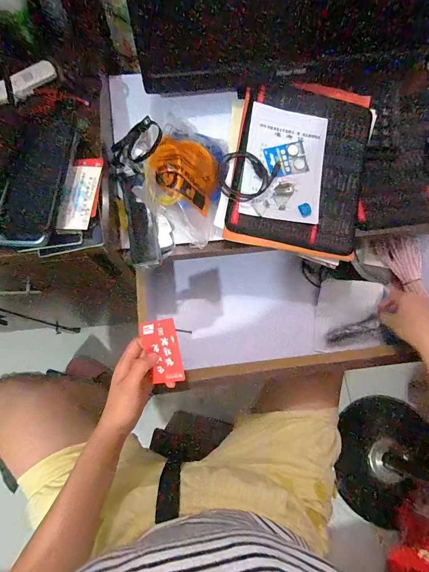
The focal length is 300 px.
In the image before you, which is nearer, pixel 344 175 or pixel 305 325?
pixel 344 175

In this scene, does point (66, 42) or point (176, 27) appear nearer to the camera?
point (176, 27)

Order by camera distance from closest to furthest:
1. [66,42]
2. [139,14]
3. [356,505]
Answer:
[139,14], [66,42], [356,505]

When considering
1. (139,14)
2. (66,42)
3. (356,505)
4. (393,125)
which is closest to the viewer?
(139,14)

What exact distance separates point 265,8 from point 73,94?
1.000ft

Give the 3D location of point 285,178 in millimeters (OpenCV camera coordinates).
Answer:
(111, -169, 472)

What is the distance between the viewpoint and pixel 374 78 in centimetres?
48.3

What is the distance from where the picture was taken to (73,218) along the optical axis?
35.7cm

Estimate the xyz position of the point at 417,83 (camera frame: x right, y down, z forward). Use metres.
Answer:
(0.341, -0.340, 0.504)

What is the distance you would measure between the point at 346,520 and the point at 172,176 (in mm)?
1077

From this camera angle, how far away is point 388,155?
0.511 m

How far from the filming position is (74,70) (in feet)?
1.505

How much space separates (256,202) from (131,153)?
208mm

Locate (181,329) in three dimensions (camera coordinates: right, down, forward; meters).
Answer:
(-0.064, 0.084, 0.577)

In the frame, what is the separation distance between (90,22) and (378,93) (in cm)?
46.1

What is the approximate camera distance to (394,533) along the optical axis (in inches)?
31.90

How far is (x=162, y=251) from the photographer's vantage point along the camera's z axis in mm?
467

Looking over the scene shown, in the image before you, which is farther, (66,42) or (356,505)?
(356,505)

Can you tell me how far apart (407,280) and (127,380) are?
0.504m

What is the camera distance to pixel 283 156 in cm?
47.4

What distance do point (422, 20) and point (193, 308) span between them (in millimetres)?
576

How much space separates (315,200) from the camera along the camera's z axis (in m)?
0.472

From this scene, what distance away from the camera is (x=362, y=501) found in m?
0.894
